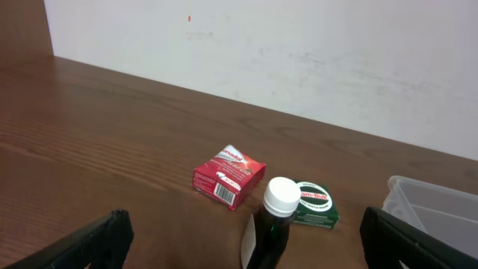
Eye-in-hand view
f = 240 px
If the white cap near x=282, y=190 rested centered on top of the red box near x=226, y=178, would it hide the red box near x=226, y=178 from a camera looking straight down?
Answer:
no
If only a small saucer is free to put one down on, which would fit on it less easily, the white cap near x=282, y=190 or the red box near x=226, y=178?
Answer:
the red box
Discarding the one that sits higher in the picture, which of the bottle near x=266, y=235 or the white cap near x=282, y=190 is kept?
Answer:
the bottle
Someone says the bottle near x=266, y=235 is nearer to the camera than the green packet near x=316, y=213. Are they right?
Answer:
yes
